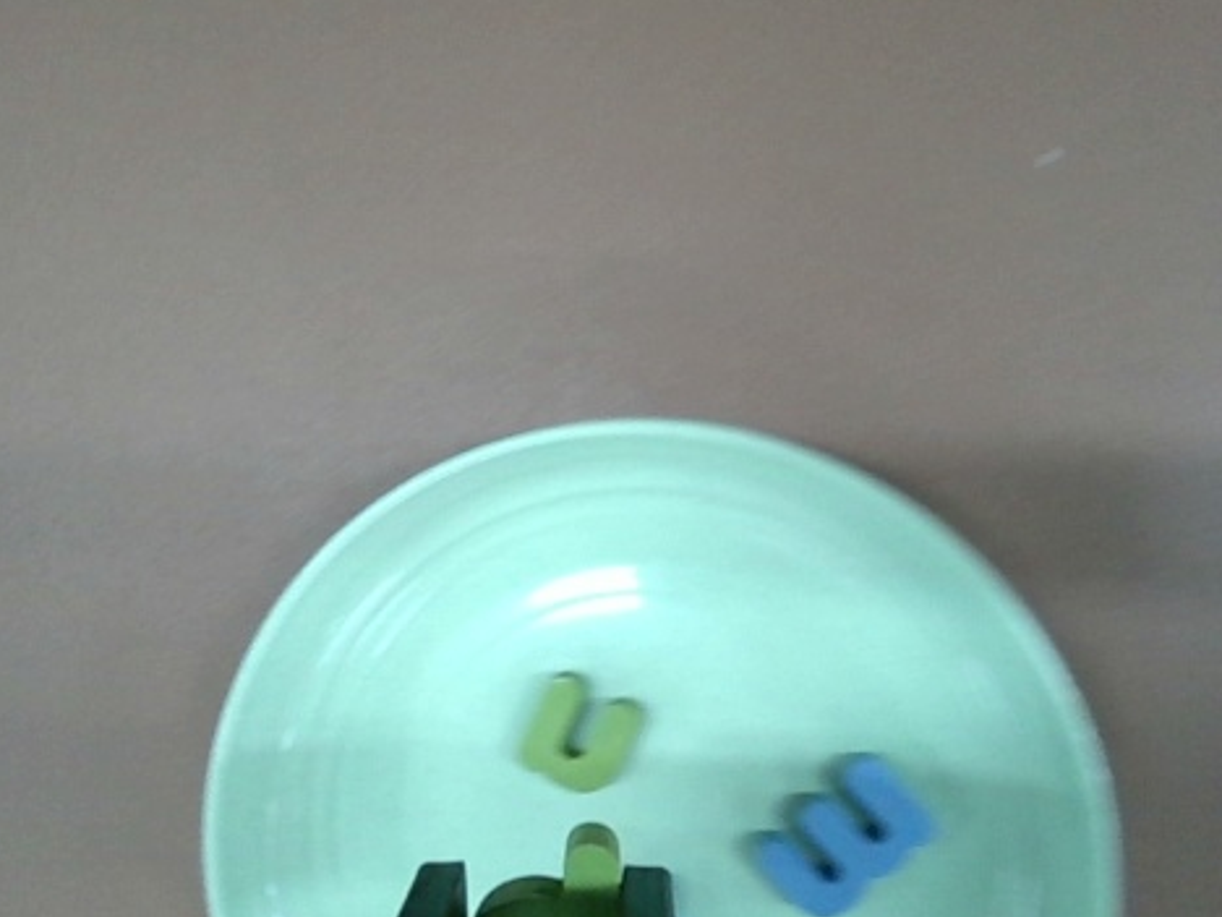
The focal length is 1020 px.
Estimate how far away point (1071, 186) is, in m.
0.22
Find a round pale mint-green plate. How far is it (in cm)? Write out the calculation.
Location: (732, 581)
Edge pixels: (230, 696), (1108, 788)
Apparent size = √((1108 - 230)² + (788 - 696)²) = 883 px
Physical size ≈ 19.0 cm
Depth = focal length · physical size / apparent size = 1020 · 19.0 / 883 = 21.9 cm
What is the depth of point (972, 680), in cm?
21.9
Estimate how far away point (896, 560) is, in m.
0.22
